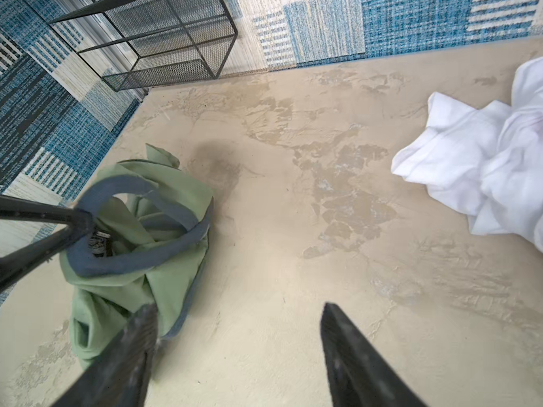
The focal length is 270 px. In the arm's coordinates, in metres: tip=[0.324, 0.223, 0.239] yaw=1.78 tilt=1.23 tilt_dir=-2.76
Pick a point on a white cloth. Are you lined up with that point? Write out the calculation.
White cloth: pixel (523, 166)
Where the gripper would land if it went straight down: (340, 383)
Offset right in the picture ≈ 0.198 m
Offset up in the picture ≈ 0.130 m
Picture right, in the arm's axes = (cos(yaw), sin(yaw)) = (cos(1.78), sin(1.78)) = (-0.208, 0.978)
Picture up, in the arm's axes = (-sin(yaw), cos(yaw)) = (-0.978, -0.208)
Move = offset right × picture right + offset up × picture up = 0.198 × (-0.208, 0.978) + 0.130 × (-0.978, -0.208) = (-0.168, 0.167) m
Goal = tip + move = (0.324, 0.223) + (-0.168, 0.167) = (0.156, 0.390) m
Length of the move = √((-0.168)² + 0.167²) = 0.237 m
Lined up (within 0.02 m)? 0.237 ≥ 0.02, so no
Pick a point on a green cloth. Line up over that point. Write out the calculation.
Green cloth: pixel (109, 296)
Where the gripper would land if it went straight down: (340, 383)
Offset right in the picture ≈ -0.176 m
Offset up in the picture ≈ 0.060 m
Picture right, in the arm's axes = (cos(yaw), sin(yaw)) = (cos(1.78), sin(1.78)) = (-0.208, 0.978)
Picture up, in the arm's axes = (-sin(yaw), cos(yaw)) = (-0.978, -0.208)
Move = offset right × picture right + offset up × picture up = -0.176 × (-0.208, 0.978) + 0.060 × (-0.978, -0.208) = (-0.022, -0.185) m
Goal = tip + move = (0.324, 0.223) + (-0.022, -0.185) = (0.302, 0.038) m
Length of the move = √((-0.022)² + (-0.185)²) = 0.186 m
Lined up already (within 0.02 m)? 0.186 ≥ 0.02, so no
